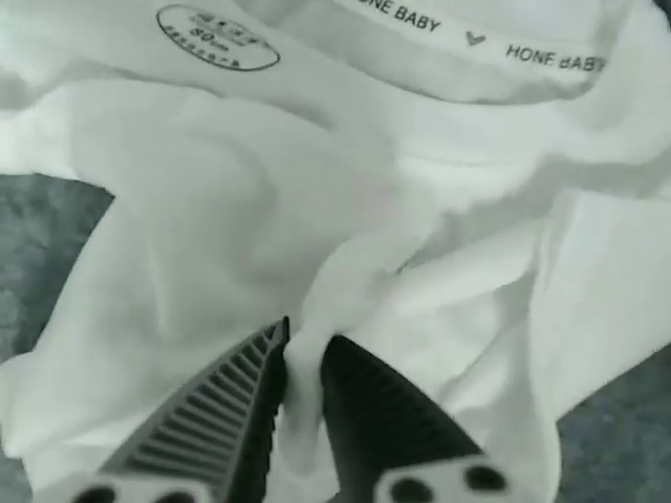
Report the point-to-point distance between point x=395, y=392 and the white shirt at x=346, y=210.
A. 3.2 centimeters B. 6.7 centimeters
B. 6.7 centimeters
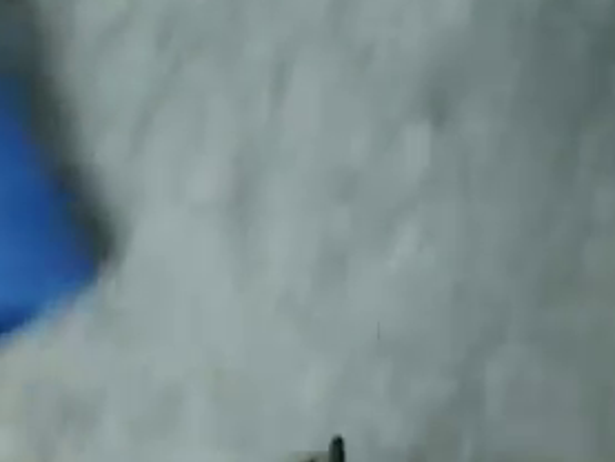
Report the point-to-point distance between point x=174, y=192 and point x=54, y=1.
A. 2.3 centimeters B. 3.8 centimeters
B. 3.8 centimeters
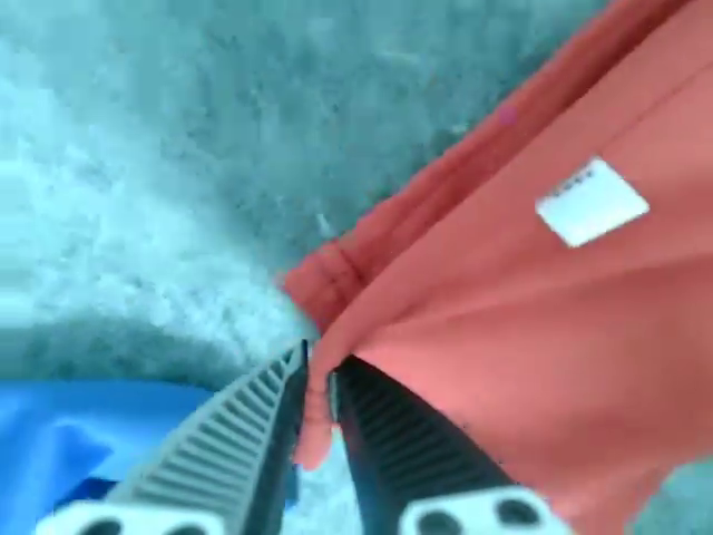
Report the point-to-point distance between the small white label at x=591, y=201 and point x=509, y=283.
A. 2.8 centimeters B. 5.0 centimeters C. 16.1 centimeters D. 9.0 centimeters
A. 2.8 centimeters
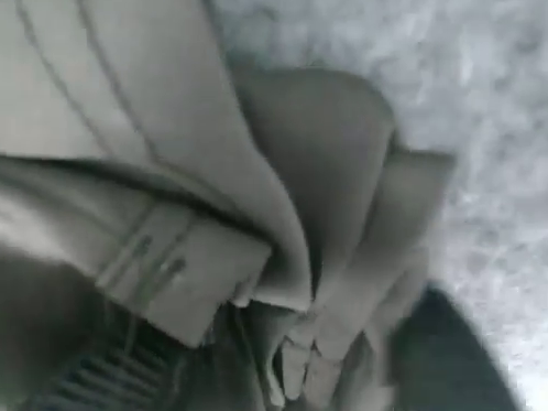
Report the point-to-point distance between point x=96, y=367 and point x=305, y=8.
A. 7.1 centimeters B. 11.1 centimeters
A. 7.1 centimeters
